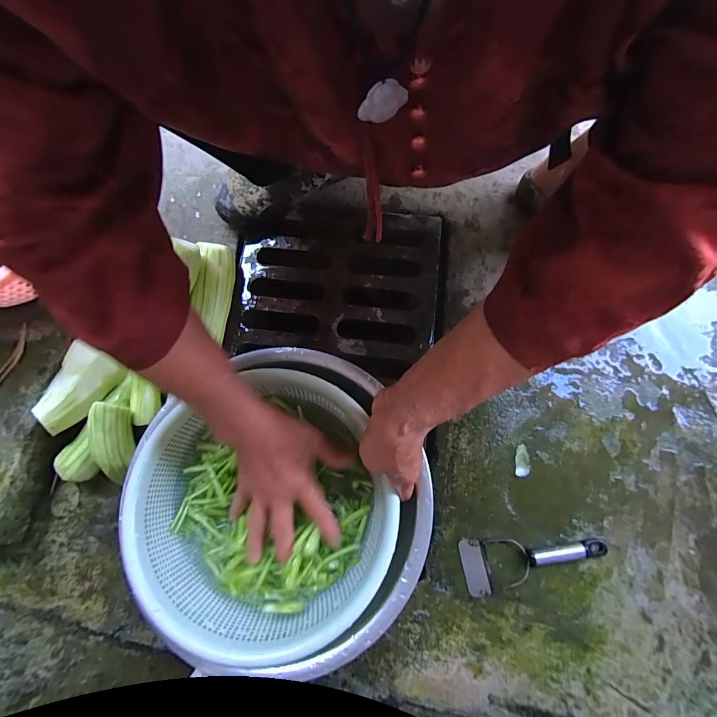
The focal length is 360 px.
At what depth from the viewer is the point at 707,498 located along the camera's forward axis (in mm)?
459

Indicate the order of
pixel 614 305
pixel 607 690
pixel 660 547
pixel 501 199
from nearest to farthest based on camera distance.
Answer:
pixel 614 305 → pixel 607 690 → pixel 660 547 → pixel 501 199

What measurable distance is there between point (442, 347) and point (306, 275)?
0.31m

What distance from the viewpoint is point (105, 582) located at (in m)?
0.44

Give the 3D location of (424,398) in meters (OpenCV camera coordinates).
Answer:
(0.053, 0.033, 0.294)

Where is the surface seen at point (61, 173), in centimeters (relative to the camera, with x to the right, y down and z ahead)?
(-15.4, -9.6, 18.8)

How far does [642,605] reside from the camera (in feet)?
1.40

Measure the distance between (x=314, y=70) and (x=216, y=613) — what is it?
466 mm

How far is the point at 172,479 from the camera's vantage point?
0.42m

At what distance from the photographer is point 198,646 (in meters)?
0.34

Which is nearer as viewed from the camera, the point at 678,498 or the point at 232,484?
the point at 232,484

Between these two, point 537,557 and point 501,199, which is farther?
point 501,199

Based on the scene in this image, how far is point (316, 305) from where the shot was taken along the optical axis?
1.734 feet

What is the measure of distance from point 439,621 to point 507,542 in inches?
4.74

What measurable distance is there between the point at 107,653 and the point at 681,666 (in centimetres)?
63.9

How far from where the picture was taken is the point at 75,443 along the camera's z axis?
440mm

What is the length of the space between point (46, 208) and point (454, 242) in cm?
49.4

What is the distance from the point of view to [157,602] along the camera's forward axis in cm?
34.6

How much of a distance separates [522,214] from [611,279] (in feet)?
1.30

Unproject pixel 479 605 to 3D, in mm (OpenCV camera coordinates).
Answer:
(142, 289, 424)

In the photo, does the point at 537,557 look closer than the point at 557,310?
No

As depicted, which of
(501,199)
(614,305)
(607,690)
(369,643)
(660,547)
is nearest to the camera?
(614,305)

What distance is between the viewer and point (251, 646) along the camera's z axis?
0.34 metres
